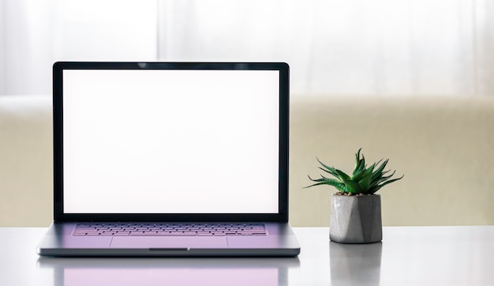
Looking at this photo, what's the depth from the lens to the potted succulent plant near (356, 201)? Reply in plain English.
The distance between the lens and the potted succulent plant near (356, 201) is 129 centimeters.

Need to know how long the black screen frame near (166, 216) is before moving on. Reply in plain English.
The object referred to as the black screen frame near (166, 216) is roughly 35 centimeters long.

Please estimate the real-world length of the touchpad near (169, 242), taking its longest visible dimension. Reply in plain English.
In real life, the touchpad near (169, 242) is about 16 centimeters long.

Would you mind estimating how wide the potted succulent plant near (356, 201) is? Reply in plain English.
Side to side, the width of the potted succulent plant near (356, 201) is about 14 centimeters.

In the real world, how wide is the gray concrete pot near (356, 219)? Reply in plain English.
The gray concrete pot near (356, 219) is approximately 7 centimeters in width.

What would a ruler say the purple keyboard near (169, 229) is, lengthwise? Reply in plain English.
Measured along its longest side, the purple keyboard near (169, 229) is about 27 centimeters.

